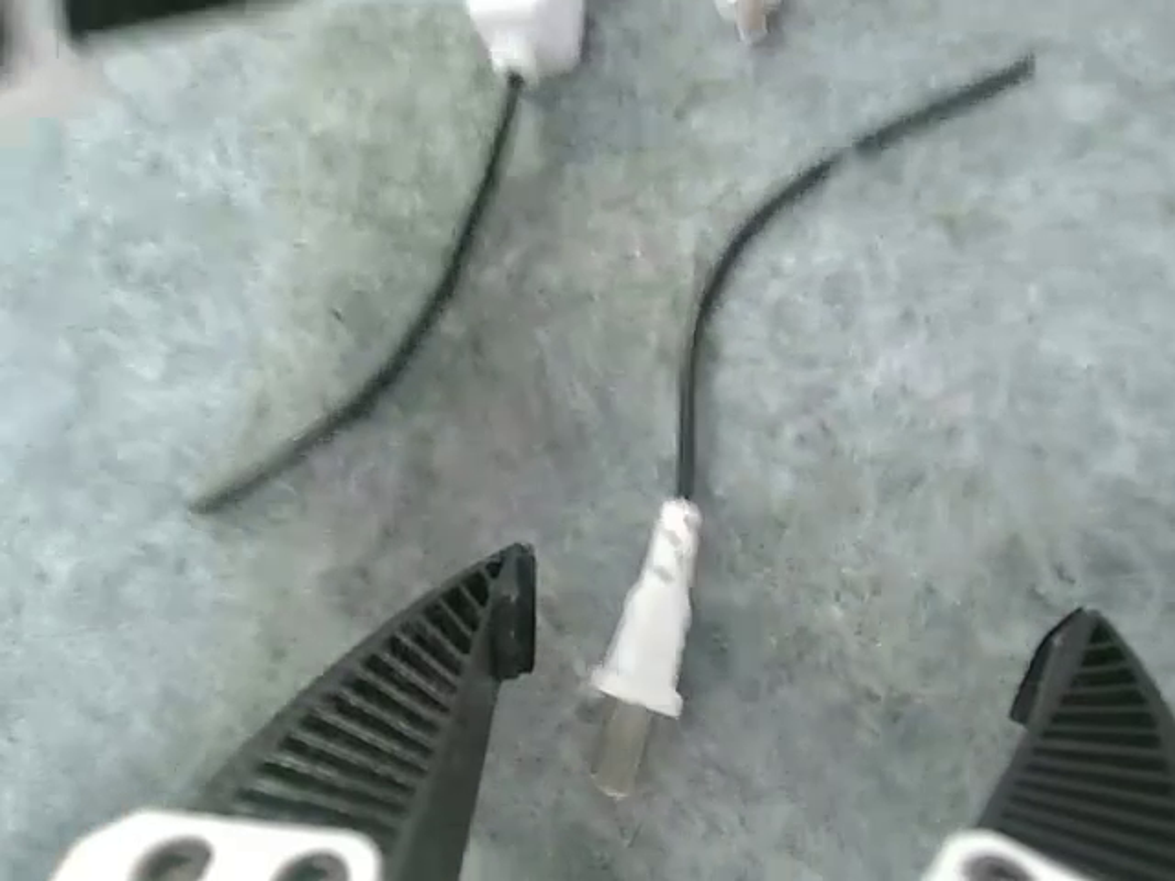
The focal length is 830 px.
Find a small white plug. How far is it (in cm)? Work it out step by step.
Pixel: (637, 670)
Edges: (626, 793), (654, 528)
Span in the image = √((654 - 626)² + (793 - 528)²) = 266 px
Actual span ≈ 5.0 cm
Distance from the camera = focal length × actual span / span in the image = 830 × 5.0 / 266 = 15.6 cm
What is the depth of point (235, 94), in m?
0.227
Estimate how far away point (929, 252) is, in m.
0.168
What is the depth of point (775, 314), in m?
0.173
